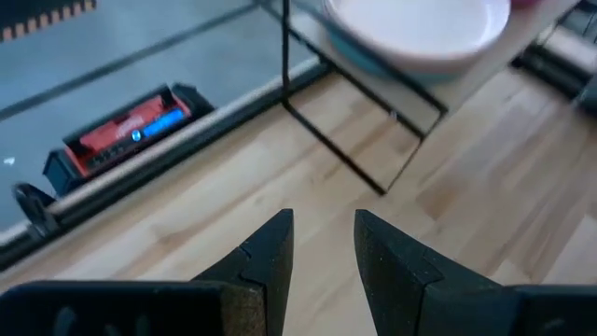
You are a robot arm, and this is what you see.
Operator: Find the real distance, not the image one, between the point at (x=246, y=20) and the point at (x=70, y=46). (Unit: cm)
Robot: 103.2 cm
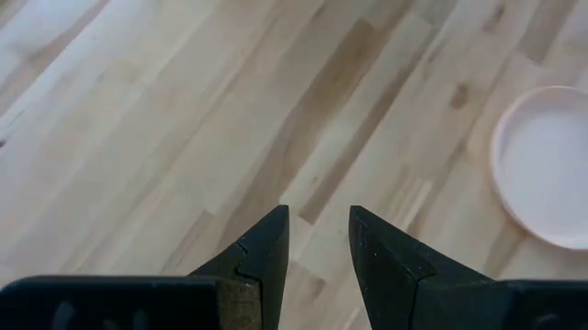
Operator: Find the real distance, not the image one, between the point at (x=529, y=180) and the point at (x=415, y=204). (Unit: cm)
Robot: 14.7 cm
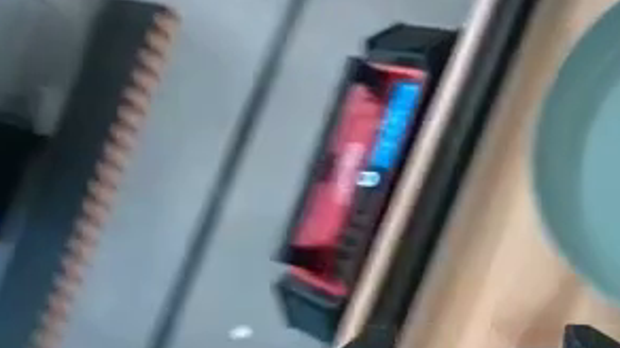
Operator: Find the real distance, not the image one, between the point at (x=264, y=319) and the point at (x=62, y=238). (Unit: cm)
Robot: 107.1 cm
